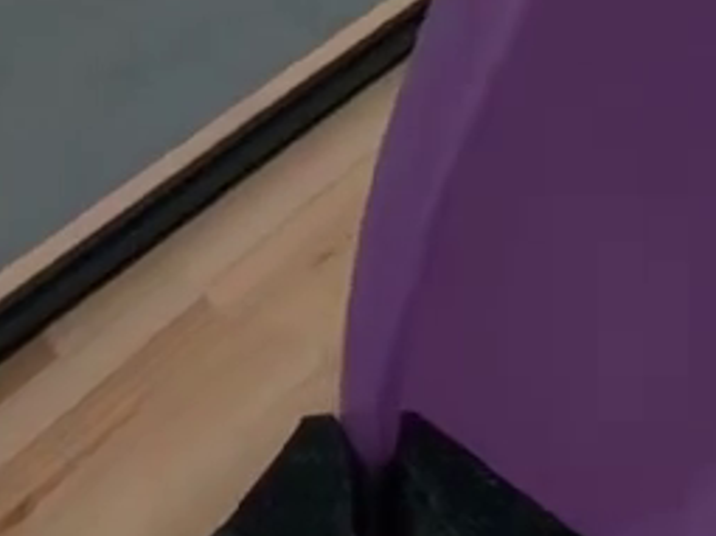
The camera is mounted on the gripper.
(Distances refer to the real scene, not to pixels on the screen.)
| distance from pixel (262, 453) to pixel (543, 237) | 341 millimeters |
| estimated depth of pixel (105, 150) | 1465 millimeters |
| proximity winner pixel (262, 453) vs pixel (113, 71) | pixel (262, 453) |
